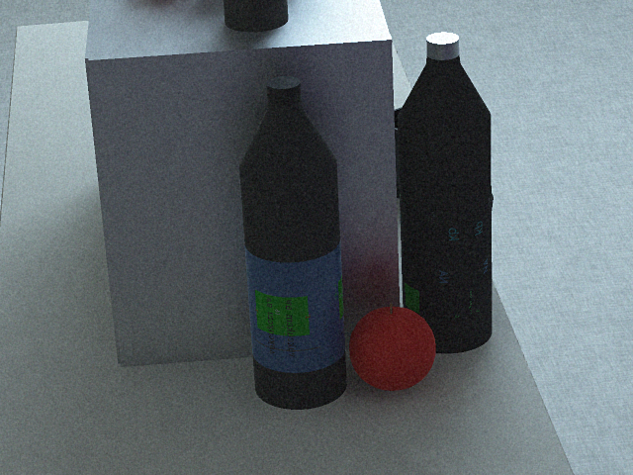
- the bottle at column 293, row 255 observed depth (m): 1.69
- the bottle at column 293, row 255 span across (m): 0.09
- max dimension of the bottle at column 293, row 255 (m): 0.32
